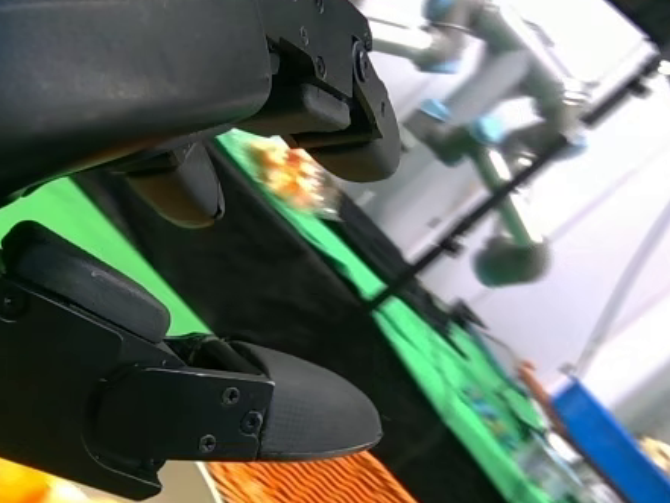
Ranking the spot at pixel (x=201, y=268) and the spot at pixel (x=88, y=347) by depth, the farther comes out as the spot at pixel (x=201, y=268).
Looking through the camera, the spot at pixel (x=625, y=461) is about 39.9 inches away.
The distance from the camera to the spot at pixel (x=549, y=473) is 40.4 inches.
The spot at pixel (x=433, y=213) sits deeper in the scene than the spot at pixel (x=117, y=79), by 73.8 inches.
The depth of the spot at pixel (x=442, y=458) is 38.2 inches.
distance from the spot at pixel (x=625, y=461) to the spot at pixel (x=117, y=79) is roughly 44.9 inches
